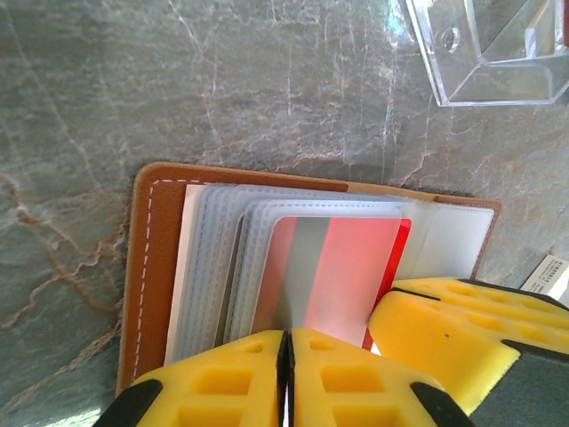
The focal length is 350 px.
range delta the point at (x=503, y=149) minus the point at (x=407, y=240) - 0.04 metres
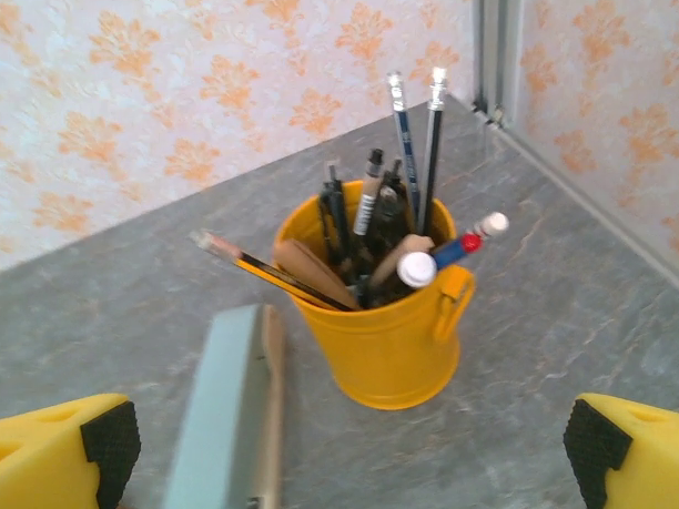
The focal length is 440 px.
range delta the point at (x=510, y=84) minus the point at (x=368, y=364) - 0.24 metres
